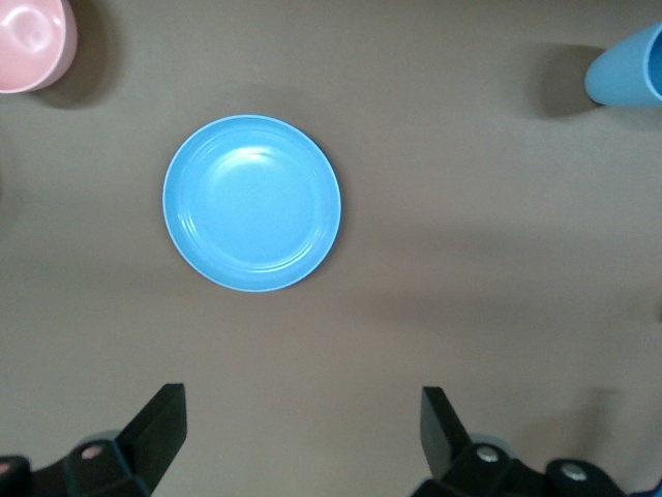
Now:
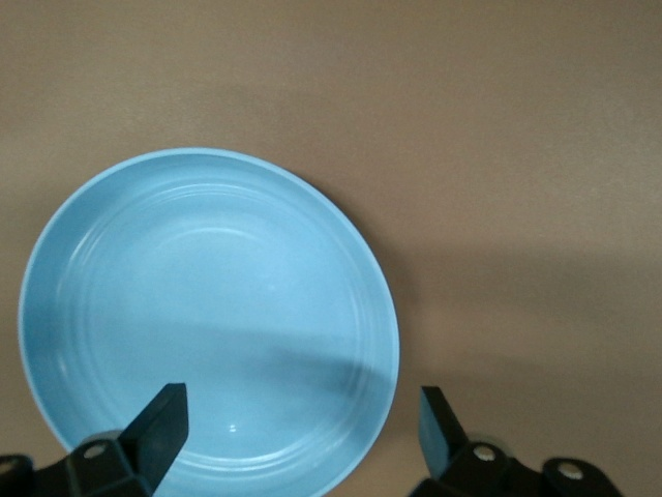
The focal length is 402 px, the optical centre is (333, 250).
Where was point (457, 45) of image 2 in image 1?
[360, 63]
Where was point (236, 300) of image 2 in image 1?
[264, 187]
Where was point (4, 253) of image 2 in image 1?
[142, 171]
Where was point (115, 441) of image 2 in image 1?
on the gripper
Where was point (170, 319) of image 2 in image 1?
[232, 198]
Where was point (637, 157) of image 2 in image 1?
[440, 112]
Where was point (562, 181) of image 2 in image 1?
[409, 124]
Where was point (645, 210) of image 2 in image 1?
[445, 136]
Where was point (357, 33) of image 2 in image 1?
[315, 58]
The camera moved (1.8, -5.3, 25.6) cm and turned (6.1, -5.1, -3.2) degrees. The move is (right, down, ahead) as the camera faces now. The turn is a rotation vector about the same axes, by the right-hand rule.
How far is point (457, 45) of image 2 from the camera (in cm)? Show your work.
In image 1: (360, 63)
Lens distortion: small
With the camera's turn undone = (360, 63) rotated by (-6.1, 5.1, 3.2) degrees = (403, 114)
Parallax in y = 114 - 45 = 69 px
Pixels from centre = 114 - 250 = -136 px
Depth = (focal length · move down - pixels from centre · move ahead) / parallax = (402 · (-5.3) - (-136) · 25.6) / 69 = (-2130.6 - (-3481.6)) / 69 = 1351 / 69 = 19.6 cm
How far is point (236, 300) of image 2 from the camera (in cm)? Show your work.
In image 1: (264, 187)
Lens distortion: small
With the camera's turn undone = (264, 187) rotated by (-6.1, 5.1, 3.2) degrees = (303, 228)
Parallax in y = 228 - 300 = -72 px
Pixels from centre = 228 - 250 = -22 px
Depth = (focal length · move down - pixels from centre · move ahead) / parallax = (402 · (-5.3) - (-22) · 25.6) / (-72) = (-2130.6 - (-563.2)) / (-72) = -1567.4 / (-72) = 21.8 cm
